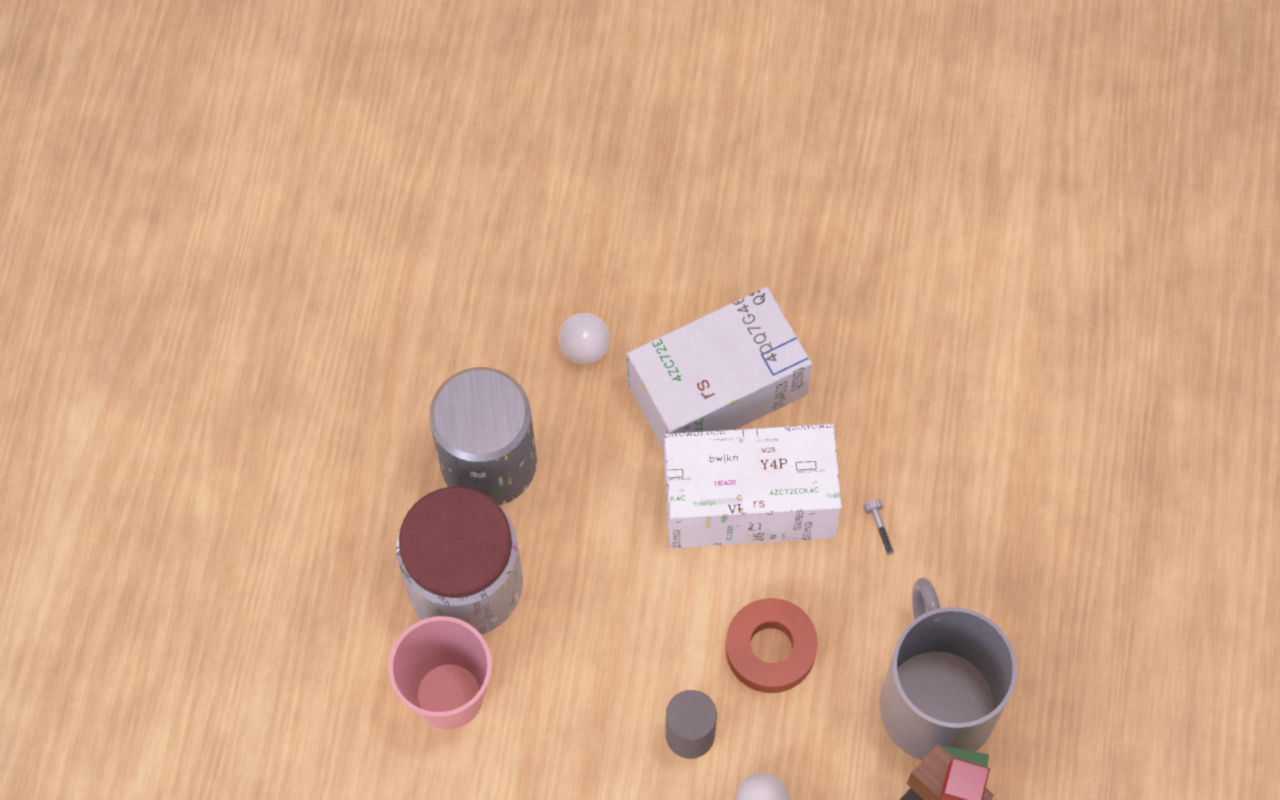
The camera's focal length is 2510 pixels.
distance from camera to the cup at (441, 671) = 6 feet
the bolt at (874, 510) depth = 6 feet
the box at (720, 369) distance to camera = 6 feet
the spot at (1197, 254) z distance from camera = 7 feet
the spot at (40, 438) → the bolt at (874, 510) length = 2 feet
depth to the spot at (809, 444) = 6 feet
